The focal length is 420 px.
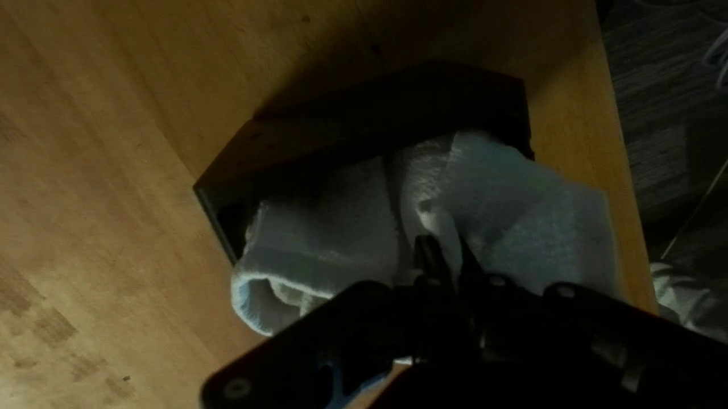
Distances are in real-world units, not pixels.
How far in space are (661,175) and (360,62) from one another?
139.6 centimetres

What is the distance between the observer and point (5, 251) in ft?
1.009

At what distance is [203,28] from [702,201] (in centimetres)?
163.7

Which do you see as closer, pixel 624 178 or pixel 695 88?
pixel 624 178

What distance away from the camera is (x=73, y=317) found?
33.5 cm

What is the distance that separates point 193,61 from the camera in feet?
0.878

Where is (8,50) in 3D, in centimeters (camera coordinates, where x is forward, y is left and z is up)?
(25.6, 22.0, 9.6)

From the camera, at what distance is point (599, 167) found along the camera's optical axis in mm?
319

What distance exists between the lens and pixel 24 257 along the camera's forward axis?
1.019ft

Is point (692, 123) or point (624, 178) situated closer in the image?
point (624, 178)

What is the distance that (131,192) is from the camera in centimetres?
29.8

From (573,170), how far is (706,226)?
4.851 ft

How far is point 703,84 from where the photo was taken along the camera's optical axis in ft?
3.938

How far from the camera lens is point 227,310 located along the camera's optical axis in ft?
1.133

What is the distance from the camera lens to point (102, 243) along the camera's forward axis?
31.2 cm

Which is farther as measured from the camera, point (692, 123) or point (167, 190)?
point (692, 123)

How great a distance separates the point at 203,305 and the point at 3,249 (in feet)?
0.482

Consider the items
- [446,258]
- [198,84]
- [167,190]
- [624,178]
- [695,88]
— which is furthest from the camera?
[695,88]

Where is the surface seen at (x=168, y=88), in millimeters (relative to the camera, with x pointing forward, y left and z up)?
(273, 129, 78)

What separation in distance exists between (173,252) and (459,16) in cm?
26.7

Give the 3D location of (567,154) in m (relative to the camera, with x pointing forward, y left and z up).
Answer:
(0.313, -0.151, 0.040)

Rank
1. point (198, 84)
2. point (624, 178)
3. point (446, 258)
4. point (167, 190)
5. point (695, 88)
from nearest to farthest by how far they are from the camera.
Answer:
point (446, 258), point (198, 84), point (167, 190), point (624, 178), point (695, 88)

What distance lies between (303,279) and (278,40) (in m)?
0.180
